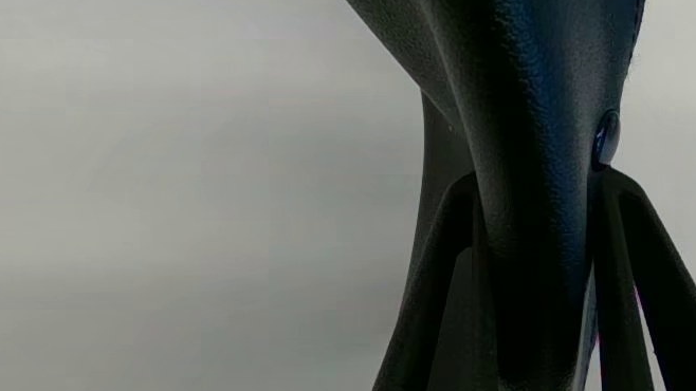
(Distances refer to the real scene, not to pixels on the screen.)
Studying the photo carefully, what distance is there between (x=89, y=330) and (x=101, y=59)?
85mm

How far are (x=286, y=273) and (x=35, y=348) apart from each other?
80 millimetres

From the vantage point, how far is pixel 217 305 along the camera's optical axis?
0.23 metres

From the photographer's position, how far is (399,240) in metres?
0.23

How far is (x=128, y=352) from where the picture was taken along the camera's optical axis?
23.2 cm

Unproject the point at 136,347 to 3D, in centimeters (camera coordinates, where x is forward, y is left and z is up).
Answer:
(23.2, 6.6, -4.9)

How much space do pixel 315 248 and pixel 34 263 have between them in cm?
8.6

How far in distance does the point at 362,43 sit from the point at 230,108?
4.7cm

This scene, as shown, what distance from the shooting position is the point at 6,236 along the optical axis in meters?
0.23

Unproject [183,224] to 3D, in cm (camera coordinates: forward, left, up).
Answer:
(23.2, 5.1, -1.0)

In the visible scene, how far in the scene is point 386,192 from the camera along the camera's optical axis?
0.746 feet

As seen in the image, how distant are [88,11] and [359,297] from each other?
0.404ft

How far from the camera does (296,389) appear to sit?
0.754 feet

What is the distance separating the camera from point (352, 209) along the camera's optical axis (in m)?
0.23

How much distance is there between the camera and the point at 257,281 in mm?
231

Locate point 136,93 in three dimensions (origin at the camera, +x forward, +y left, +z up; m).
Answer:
(0.232, 0.065, 0.032)

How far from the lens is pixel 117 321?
0.762 ft

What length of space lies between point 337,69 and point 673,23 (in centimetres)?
11.5
